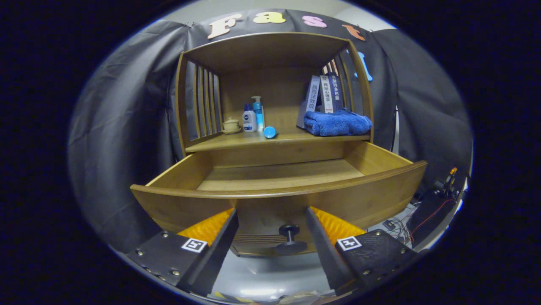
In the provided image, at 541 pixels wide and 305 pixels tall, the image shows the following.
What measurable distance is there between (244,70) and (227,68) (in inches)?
3.73

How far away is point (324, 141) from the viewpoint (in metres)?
0.320

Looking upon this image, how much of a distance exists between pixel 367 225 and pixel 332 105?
1.527 ft

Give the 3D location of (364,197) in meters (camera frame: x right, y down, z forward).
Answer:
(0.107, 0.054, 0.134)

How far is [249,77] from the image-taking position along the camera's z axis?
57.0 centimetres

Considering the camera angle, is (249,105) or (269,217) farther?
(249,105)

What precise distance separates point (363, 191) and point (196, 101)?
1.713ft

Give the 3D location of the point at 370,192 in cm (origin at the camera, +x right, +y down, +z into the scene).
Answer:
(11.6, 4.8, 13.3)

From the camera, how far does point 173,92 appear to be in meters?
0.576

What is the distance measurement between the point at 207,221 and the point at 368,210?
19.3 cm

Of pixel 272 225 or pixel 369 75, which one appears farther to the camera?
pixel 369 75

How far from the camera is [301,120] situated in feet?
1.724

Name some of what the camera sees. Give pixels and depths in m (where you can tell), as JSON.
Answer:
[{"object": "small cup", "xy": [230, 124], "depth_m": 0.561}, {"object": "countertop", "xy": [236, 144], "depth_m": 0.330}, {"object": "folded blue towel", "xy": [337, 123], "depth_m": 0.297}, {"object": "cabinet", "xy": [270, 55], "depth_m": 0.403}, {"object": "blue pump bottle", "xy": [258, 112], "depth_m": 0.566}, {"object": "knob", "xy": [290, 239]}]

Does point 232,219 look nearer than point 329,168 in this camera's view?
Yes

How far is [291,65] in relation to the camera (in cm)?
52.1

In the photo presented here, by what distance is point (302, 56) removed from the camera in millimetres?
412

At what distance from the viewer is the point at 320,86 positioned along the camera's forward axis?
442 millimetres

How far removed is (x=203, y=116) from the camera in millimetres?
445
